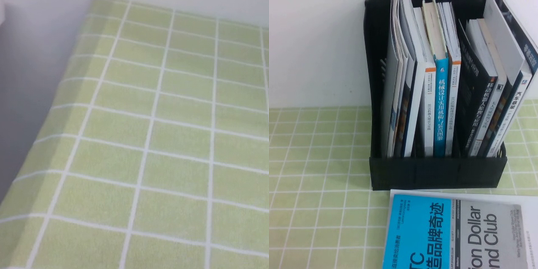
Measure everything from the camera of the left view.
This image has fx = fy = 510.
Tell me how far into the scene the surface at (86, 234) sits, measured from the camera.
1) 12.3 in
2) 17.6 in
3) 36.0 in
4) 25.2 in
1) 12.3 in
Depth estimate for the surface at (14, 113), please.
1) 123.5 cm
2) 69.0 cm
2) 69.0 cm
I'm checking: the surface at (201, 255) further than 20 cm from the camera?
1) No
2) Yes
2) Yes
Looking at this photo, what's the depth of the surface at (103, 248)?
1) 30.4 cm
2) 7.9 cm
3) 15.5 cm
1) 30.4 cm
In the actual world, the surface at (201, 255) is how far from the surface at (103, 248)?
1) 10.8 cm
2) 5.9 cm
2) 5.9 cm
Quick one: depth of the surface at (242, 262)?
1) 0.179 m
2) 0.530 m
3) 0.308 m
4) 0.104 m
3) 0.308 m
